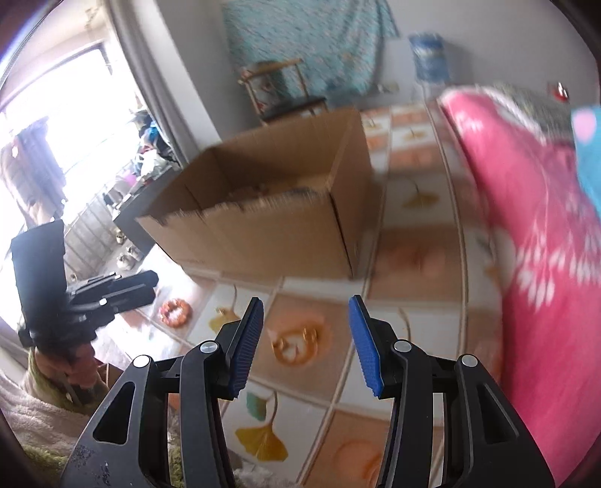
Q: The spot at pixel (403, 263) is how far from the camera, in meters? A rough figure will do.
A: 0.21 meters
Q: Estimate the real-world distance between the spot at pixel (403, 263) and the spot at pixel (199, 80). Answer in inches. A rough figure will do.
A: 68 inches
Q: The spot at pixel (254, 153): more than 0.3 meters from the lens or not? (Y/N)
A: Y
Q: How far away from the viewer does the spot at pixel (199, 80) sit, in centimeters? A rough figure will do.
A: 116 centimeters
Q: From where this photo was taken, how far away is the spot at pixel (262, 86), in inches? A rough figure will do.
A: 55 inches
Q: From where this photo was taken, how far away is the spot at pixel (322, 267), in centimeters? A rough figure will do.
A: 22 centimeters
